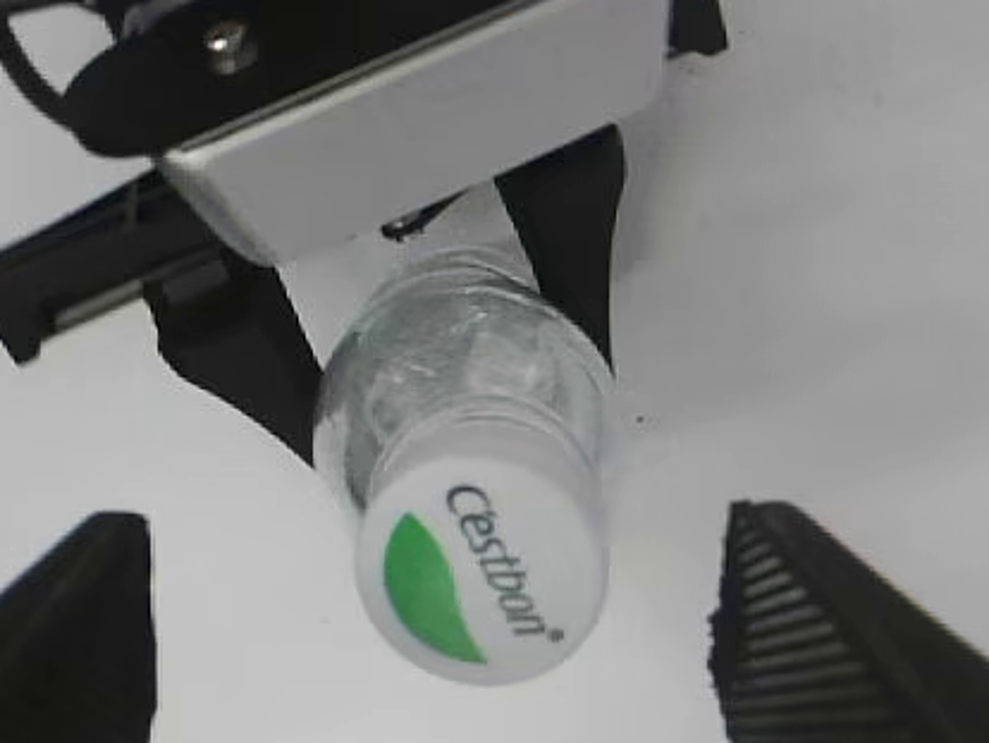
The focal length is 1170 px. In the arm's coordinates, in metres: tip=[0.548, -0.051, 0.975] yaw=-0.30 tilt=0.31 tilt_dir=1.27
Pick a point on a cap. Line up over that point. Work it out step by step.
Cap: at (486, 576)
Going straight down, the gripper lands at: (440, 548)
Gap right in the image ≈ 0.005 m
Gap up in the image ≈ -0.004 m
Image right, in the arm's axes = (cos(yaw), sin(yaw)) = (cos(-0.30), sin(-0.30)) = (0.955, -0.296)
Image up, in the arm's axes = (-sin(yaw), cos(yaw)) = (0.296, 0.955)
Move = gap right × image right + gap up × image up = 0.005 × (0.955, -0.296) + (-0.004) × (0.296, 0.955) = (0.004, -0.005) m
New position = tip + move = (0.548, -0.051) + (0.004, -0.005) = (0.552, -0.056) m
Length of the move = √(0.004² + (-0.005)²) = 0.006 m
Lined up already (within 0.02 m)? 0.006 < 0.02, so yes
